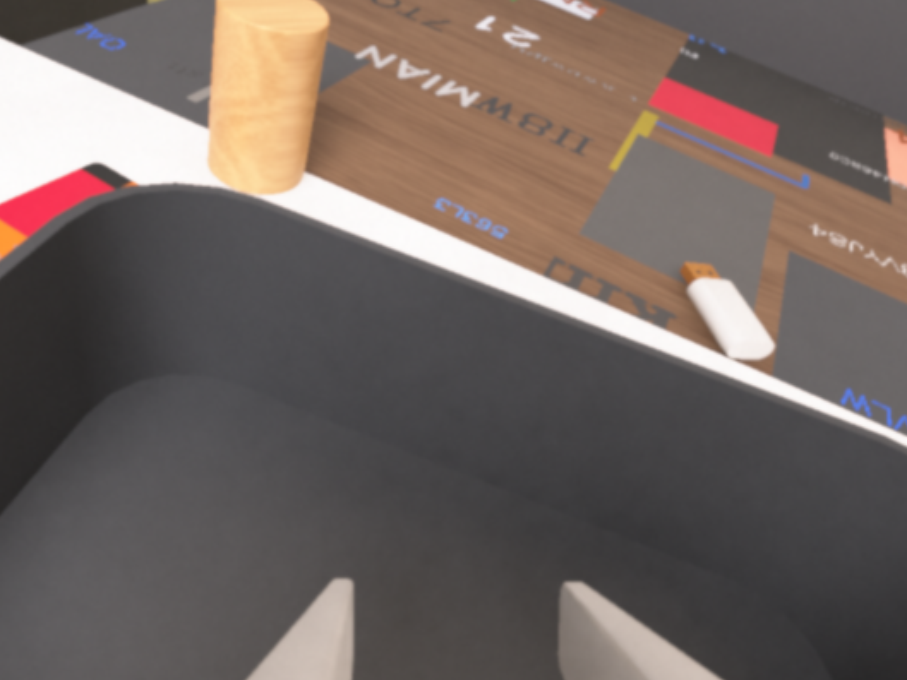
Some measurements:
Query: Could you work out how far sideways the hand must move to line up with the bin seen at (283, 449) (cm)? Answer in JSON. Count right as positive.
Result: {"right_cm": -3.8}
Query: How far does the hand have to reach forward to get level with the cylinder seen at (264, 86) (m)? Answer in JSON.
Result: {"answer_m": 0.124}
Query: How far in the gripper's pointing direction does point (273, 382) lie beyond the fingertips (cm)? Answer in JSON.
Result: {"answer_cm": 7.3}
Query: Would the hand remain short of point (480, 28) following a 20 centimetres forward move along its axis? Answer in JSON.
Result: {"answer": true}
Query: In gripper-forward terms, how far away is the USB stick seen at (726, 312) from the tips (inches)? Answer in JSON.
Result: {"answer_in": 5.9}
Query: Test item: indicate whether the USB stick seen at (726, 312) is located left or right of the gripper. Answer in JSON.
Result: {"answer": "right"}
